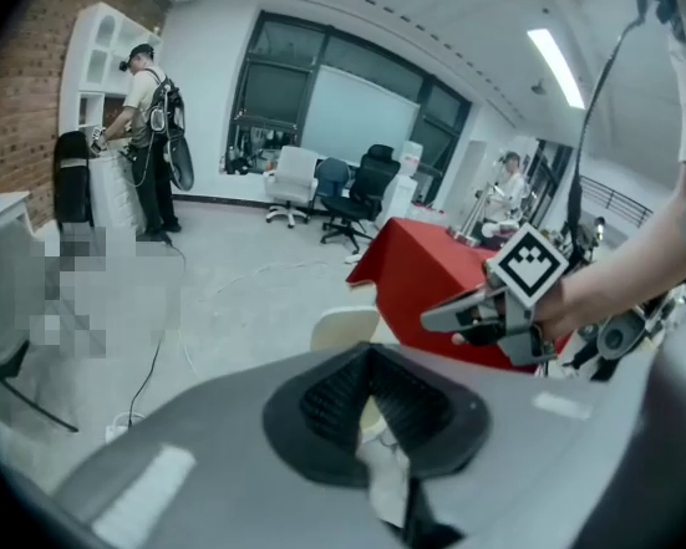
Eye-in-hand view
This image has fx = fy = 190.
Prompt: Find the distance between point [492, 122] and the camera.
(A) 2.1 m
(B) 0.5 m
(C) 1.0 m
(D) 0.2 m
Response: A

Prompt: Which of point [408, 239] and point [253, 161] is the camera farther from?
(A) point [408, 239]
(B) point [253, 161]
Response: B

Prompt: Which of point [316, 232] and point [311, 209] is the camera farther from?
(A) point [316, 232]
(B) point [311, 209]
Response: B

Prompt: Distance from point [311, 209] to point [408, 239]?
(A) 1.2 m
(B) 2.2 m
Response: B

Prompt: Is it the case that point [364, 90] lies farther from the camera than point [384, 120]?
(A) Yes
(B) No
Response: B

